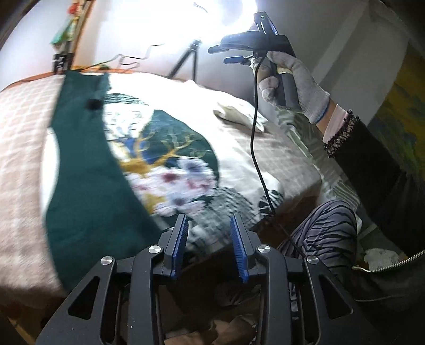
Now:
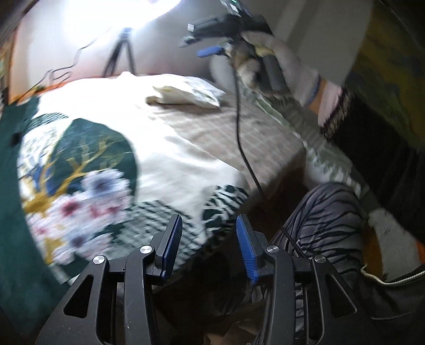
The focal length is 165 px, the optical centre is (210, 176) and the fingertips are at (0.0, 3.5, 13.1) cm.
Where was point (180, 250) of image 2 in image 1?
[246, 222]
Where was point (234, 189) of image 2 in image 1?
[277, 193]
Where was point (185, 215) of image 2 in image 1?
[248, 201]
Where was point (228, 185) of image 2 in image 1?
[274, 189]
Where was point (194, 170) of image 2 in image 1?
[253, 175]
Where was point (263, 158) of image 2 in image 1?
[291, 179]
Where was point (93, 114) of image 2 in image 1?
[172, 110]
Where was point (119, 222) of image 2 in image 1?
[209, 195]
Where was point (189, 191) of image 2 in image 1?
[251, 187]
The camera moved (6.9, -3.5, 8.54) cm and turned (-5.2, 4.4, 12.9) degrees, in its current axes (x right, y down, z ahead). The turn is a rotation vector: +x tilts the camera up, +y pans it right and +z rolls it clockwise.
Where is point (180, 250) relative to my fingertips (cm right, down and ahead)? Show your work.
In image 1: (246, 222)
Lens distortion: too large to triangulate
Depth ≈ 13.5 cm
Right of the camera ≈ -2.6 cm
Down from the camera ≈ 6.6 cm
Offset = (right, down, depth) - fingertips = (-2.6, 6.6, 13.5) - (0.0, 3.5, 13.1) = (-2.6, 3.1, 0.4) cm
Is that point where the fingertips would close? no
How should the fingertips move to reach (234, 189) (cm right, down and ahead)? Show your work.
In image 1: (277, 193)
Lens distortion: too large to triangulate
Depth ≈ 20.2 cm
Right of the camera ≈ 3.1 cm
Down from the camera ≈ 1.6 cm
Offset = (right, down, depth) - fingertips = (3.1, 1.6, 20.2) - (0.0, 3.5, 13.1) = (3.1, -1.9, 7.1) cm
Is that point where the fingertips would close? no
